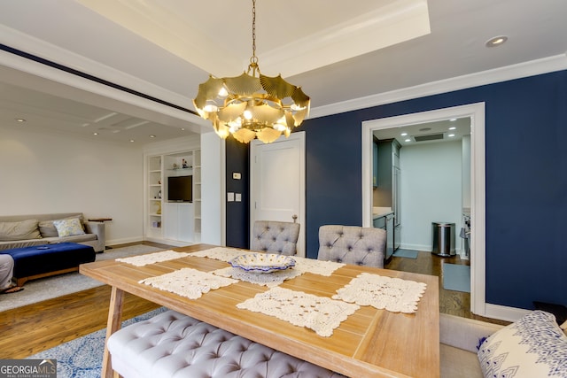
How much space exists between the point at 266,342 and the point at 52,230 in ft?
18.9

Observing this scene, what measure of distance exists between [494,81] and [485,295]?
209 centimetres

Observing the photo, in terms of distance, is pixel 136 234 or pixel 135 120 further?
pixel 136 234

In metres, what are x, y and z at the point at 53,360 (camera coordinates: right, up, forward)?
(-1.61, -1.21, 1.77)

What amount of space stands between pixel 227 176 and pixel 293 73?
1.80m

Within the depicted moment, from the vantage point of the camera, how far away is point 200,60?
2311 millimetres

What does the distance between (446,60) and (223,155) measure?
2.76 metres

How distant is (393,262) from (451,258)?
4.20 ft

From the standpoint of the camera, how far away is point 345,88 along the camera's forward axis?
9.18 ft

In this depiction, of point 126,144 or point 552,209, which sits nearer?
point 552,209

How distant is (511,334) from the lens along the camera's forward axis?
37.1 inches

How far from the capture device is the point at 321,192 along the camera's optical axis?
341cm

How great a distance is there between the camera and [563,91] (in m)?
2.21

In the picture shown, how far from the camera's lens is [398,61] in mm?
2213

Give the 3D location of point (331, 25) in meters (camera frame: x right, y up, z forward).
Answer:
(0.40, 1.37, 2.10)

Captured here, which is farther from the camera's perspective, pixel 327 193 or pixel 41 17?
pixel 327 193

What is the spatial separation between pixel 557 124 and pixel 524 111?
0.89 feet

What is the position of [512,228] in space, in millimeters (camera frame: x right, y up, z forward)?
(2163, -377, 2377)

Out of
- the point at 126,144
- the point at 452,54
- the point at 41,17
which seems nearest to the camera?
the point at 41,17

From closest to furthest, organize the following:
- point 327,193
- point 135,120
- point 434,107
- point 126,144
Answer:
point 434,107 < point 327,193 < point 135,120 < point 126,144

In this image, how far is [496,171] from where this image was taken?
2.44 meters

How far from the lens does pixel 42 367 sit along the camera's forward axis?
1.71 m

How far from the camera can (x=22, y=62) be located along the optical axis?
191 centimetres
